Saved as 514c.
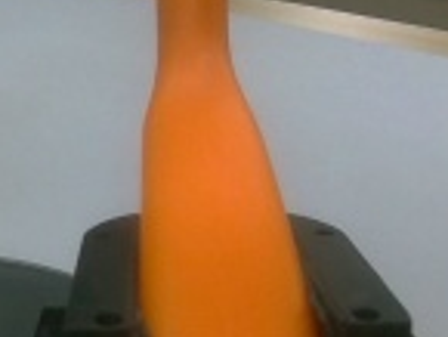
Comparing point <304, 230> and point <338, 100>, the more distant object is point <338, 100>.
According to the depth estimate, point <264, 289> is 0.09 m from the camera.
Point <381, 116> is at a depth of 0.34 m.
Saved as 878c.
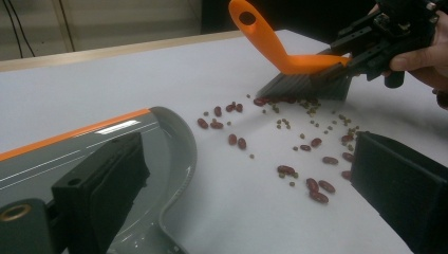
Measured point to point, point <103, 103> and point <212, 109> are 0.13 m apart.
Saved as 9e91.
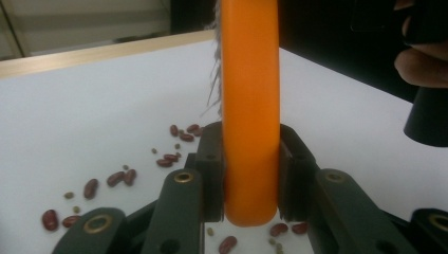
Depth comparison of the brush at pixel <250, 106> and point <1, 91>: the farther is point <1, 91>.
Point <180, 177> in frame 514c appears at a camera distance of 0.11 m.
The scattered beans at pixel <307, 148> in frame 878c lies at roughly 0.25 m from the camera.
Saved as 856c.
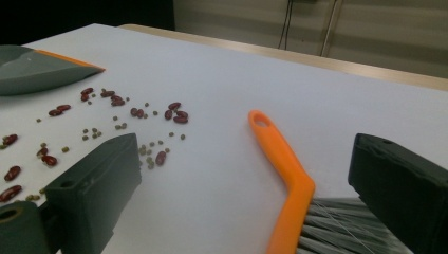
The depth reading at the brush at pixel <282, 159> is 0.20 m.
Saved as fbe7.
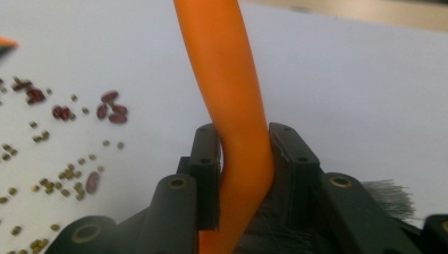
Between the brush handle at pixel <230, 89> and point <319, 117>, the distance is 0.15 m.
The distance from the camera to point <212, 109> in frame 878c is 0.29 m.
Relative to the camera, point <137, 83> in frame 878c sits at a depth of 0.32 m.
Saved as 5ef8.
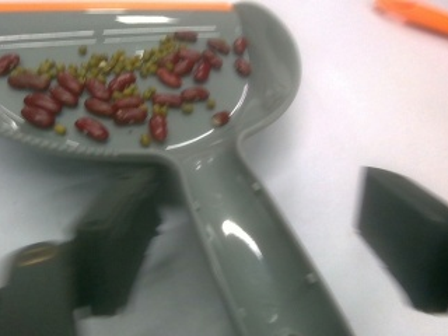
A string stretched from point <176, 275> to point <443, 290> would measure 0.09 m.
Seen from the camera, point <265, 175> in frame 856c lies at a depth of 0.20 m.
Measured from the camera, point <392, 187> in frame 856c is 0.07 m away.
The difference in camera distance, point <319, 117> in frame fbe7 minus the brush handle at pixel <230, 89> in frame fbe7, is 0.13 m.
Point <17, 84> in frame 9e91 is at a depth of 0.28 m.
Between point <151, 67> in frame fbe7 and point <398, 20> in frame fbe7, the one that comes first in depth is point <151, 67> in frame fbe7.
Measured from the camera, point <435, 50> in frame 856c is 1.10 m away.
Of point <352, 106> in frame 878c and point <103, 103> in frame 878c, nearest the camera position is point <103, 103> in frame 878c.
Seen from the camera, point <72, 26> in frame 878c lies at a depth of 1.22 m.
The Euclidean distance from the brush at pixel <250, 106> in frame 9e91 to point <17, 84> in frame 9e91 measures 0.33 m.
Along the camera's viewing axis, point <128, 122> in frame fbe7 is 0.21 m out.
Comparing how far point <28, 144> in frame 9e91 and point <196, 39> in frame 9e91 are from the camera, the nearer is point <28, 144> in frame 9e91.
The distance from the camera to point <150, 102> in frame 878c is 0.29 m.
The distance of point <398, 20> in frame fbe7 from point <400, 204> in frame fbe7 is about 0.25 m.
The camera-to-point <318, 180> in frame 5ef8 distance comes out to 0.16 m.
